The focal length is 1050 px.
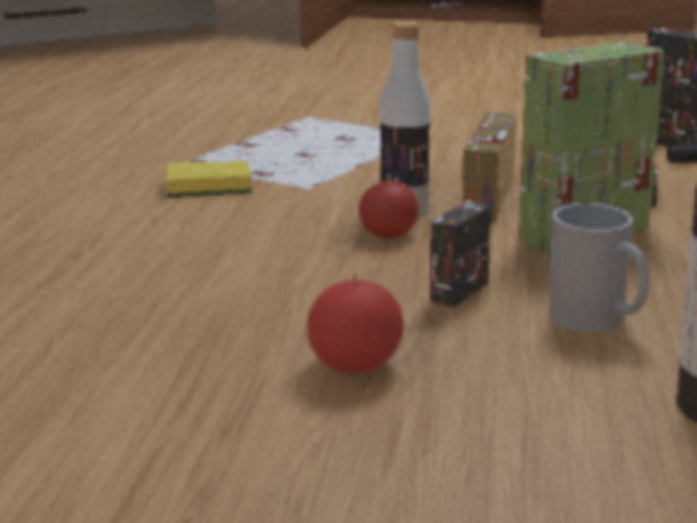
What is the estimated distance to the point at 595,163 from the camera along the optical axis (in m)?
1.133

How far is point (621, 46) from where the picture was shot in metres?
1.156

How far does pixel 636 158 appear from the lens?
46.03 inches

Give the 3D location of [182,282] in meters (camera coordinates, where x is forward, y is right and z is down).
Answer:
(1.103, -0.163, 0.020)

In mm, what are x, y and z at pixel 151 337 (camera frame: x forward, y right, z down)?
(990, -172, 66)

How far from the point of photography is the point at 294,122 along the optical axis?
1.680 meters

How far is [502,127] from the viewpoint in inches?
51.50

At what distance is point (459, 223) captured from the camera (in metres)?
1.002

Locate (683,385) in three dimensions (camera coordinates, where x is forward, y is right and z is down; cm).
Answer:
(82.1, 26.7, 10.1)

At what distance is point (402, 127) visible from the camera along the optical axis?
1219 mm

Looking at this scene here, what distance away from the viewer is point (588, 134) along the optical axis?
1113 millimetres

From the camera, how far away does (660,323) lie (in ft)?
3.222

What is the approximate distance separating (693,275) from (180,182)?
73.5 cm
